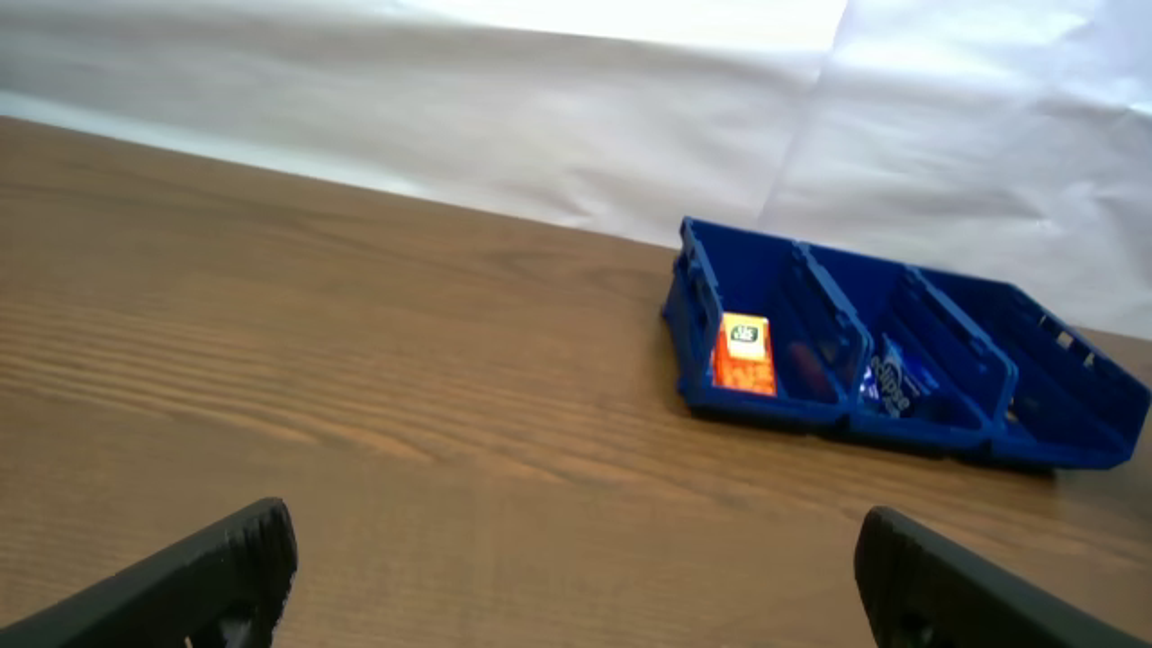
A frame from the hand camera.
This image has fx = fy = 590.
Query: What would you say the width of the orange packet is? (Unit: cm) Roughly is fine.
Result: 4 cm
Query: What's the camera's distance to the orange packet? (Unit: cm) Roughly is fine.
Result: 39 cm
